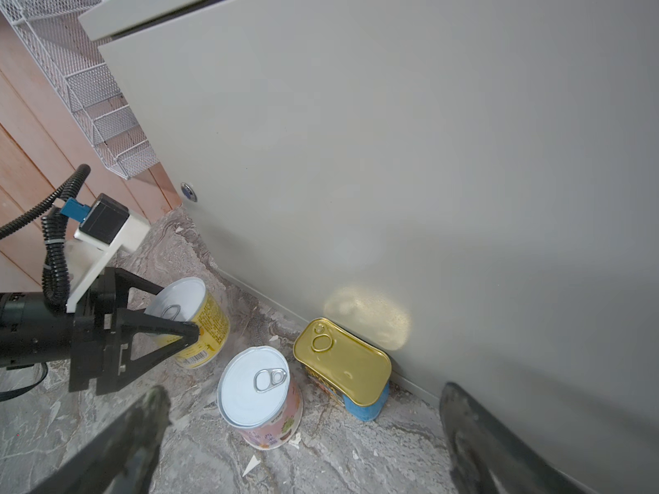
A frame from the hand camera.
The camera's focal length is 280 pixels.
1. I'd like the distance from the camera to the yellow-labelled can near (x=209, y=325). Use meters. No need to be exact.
It's roughly 0.29 meters from the lens.
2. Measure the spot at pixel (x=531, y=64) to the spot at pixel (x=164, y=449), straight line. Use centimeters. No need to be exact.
Around 41 centimeters.
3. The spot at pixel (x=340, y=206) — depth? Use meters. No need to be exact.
0.20 meters, roughly.
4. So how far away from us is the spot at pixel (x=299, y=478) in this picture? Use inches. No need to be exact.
It's roughly 10 inches from the lens.
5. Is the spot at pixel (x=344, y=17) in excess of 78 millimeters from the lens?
yes
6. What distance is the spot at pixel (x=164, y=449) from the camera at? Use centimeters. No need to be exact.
About 29 centimeters from the camera.
